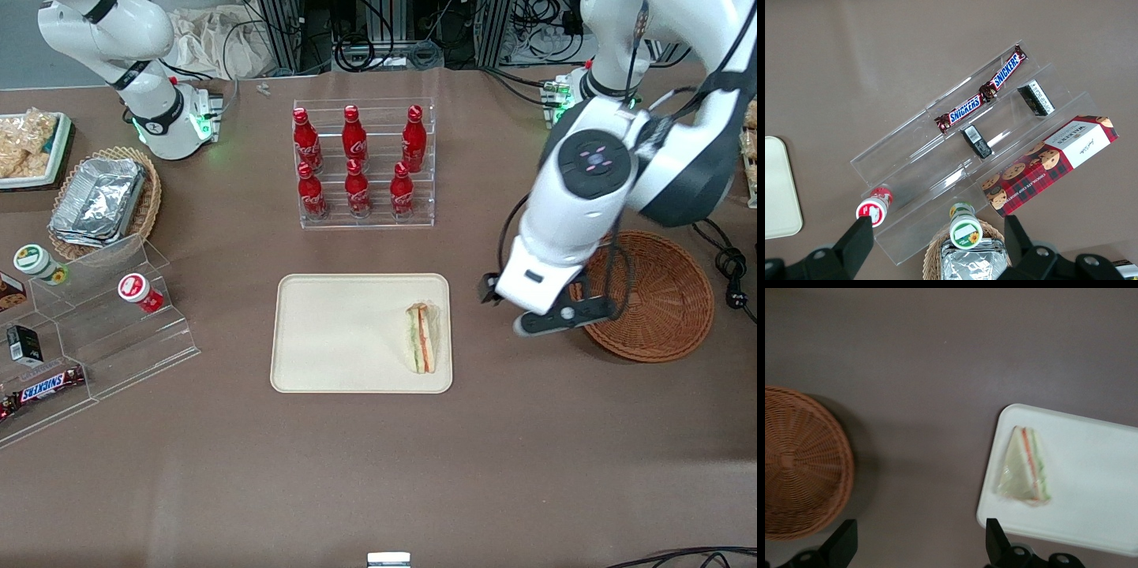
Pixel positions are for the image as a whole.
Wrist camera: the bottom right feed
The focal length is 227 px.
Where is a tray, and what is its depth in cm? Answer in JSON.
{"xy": [1091, 475], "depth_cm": 46.8}
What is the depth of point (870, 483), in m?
0.47
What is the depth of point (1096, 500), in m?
0.47
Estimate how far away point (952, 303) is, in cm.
43.4
